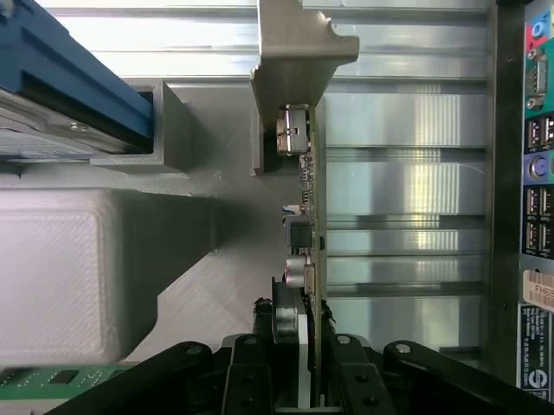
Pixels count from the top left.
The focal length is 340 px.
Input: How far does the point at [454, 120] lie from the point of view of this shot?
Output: 19.7 cm
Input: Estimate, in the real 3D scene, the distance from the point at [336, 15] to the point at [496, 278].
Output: 17.3 cm
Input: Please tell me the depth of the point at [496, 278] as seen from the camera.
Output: 18.4 cm
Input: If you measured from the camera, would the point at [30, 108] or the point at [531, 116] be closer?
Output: The point at [30, 108]
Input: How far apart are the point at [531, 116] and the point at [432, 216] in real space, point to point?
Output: 7.0 cm
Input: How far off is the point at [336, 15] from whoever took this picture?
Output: 19.4 cm
